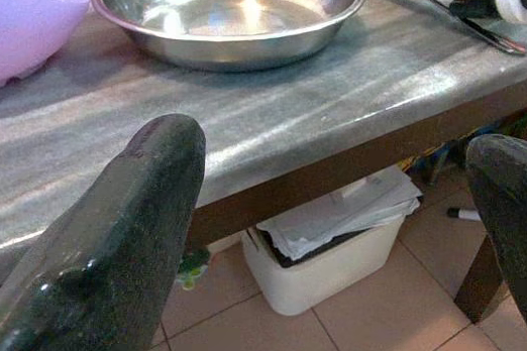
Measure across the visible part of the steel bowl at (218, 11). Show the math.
True span: about 13.4 cm
Edges: (98, 11), (355, 11)
Span in the image = 355 - 98 = 257 px
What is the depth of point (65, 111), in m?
0.187
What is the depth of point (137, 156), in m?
0.074
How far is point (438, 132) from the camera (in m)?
0.236
